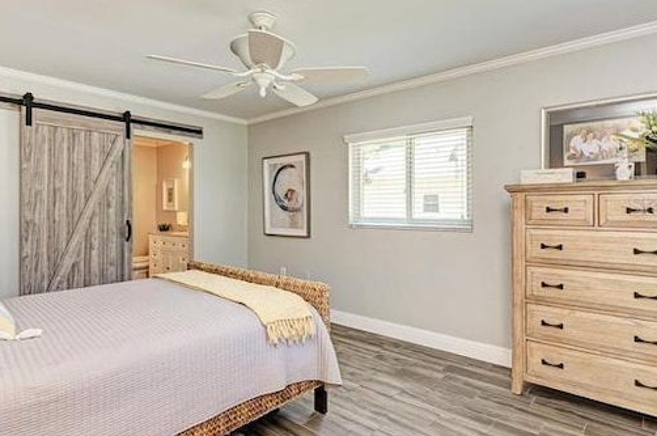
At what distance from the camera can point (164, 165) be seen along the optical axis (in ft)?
22.6

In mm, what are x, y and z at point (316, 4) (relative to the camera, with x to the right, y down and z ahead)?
(-72, -1257, 2317)

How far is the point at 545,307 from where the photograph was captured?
2650mm

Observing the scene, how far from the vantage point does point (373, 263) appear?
13.6 feet

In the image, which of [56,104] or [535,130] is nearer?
[535,130]

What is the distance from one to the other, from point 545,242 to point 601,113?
1040mm

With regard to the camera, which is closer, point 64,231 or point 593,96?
point 593,96

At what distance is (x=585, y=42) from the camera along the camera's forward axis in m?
2.81

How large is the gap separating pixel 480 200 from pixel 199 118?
11.4ft

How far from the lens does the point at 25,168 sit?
3.60m

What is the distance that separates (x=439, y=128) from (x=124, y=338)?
294 cm

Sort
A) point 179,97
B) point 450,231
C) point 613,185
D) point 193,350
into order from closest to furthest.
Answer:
point 193,350, point 613,185, point 450,231, point 179,97

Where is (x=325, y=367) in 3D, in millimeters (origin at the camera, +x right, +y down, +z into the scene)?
(-19, 908, 2472)

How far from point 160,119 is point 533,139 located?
3.85 m

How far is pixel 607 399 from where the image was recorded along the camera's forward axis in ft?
7.95

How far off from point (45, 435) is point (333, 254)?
10.7ft

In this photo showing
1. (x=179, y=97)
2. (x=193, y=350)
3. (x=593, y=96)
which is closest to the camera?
(x=193, y=350)

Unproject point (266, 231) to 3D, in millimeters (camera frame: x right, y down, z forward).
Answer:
(-811, 167, 5245)

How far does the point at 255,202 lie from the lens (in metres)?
5.39

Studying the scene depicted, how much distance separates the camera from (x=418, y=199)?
152 inches

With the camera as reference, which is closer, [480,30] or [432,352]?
[480,30]

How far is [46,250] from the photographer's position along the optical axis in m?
3.74

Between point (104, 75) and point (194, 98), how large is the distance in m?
0.98
